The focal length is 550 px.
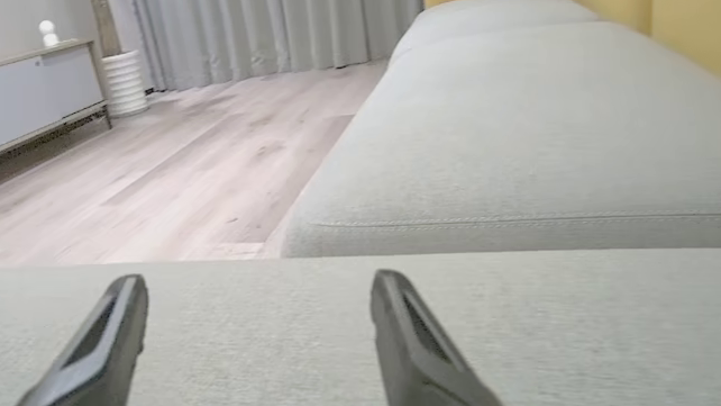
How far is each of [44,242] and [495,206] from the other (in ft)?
4.686

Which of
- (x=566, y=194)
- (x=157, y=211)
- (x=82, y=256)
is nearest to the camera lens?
(x=566, y=194)

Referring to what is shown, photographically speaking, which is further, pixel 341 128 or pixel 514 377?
pixel 341 128

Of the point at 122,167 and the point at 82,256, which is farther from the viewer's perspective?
the point at 122,167

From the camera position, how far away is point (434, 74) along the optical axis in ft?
3.503

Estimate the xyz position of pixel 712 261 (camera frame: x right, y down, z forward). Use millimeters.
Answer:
(210, 37, 374)

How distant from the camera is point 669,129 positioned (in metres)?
0.639

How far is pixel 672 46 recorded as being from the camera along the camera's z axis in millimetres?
1280

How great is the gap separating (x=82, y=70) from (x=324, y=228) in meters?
2.645

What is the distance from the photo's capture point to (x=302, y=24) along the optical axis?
362.5cm

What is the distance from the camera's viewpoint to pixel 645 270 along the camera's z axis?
36.9 centimetres

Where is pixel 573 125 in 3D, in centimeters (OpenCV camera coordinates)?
(23.0, -8.4, 67.5)

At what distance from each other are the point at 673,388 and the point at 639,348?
31 millimetres

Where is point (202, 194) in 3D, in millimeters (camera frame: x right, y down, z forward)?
(-506, -31, 1735)

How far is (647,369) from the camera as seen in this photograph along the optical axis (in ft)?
0.911

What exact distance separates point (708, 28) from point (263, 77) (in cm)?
303.3

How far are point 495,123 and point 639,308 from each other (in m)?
0.414

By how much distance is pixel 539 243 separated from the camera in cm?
54.4

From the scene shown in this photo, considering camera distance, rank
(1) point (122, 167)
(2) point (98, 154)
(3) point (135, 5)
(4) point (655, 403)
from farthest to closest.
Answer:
(3) point (135, 5) → (2) point (98, 154) → (1) point (122, 167) → (4) point (655, 403)

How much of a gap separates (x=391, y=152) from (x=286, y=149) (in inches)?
55.61

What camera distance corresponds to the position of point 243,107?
9.630ft

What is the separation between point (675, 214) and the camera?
20.74 inches
